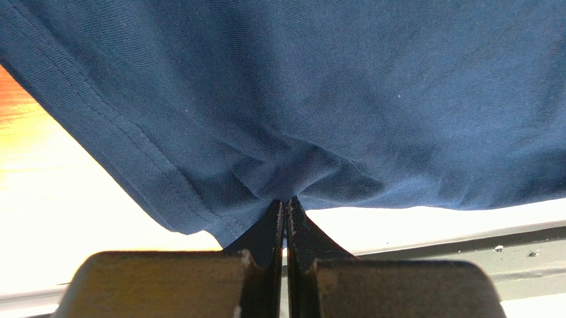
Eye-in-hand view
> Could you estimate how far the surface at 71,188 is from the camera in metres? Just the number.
0.143
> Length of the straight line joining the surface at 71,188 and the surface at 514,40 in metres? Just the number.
0.208
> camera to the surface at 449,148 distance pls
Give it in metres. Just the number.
0.145
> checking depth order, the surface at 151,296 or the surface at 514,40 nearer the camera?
surface at 151,296
